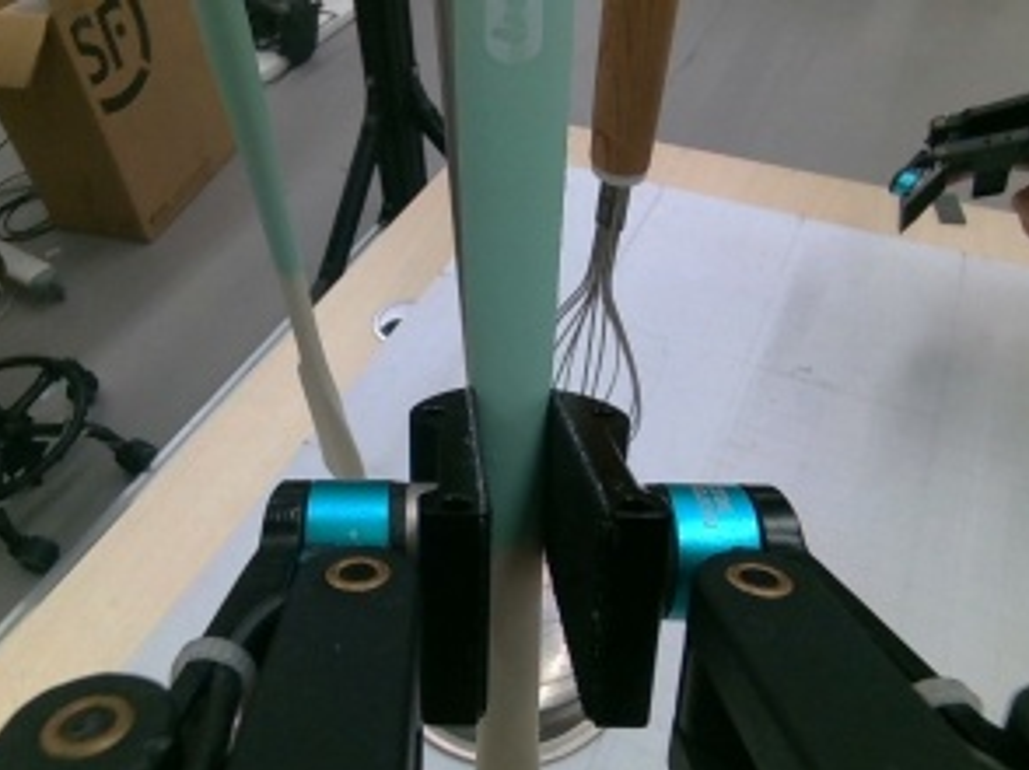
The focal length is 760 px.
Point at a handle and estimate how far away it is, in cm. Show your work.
Location: (635, 36)
Edges: (598, 85), (660, 92)
Size in the image = √((660 - 598)² + (92 - 85)²) = 62 px
Real size ≈ 1.7 cm
Depth = focal length × real size / size in the image = 760 × 1.7 / 62 = 20.8 cm
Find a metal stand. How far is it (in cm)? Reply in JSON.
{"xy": [404, 117], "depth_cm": 152.8}
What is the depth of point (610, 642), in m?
0.08
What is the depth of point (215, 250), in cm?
173.3
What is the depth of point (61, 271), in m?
1.73
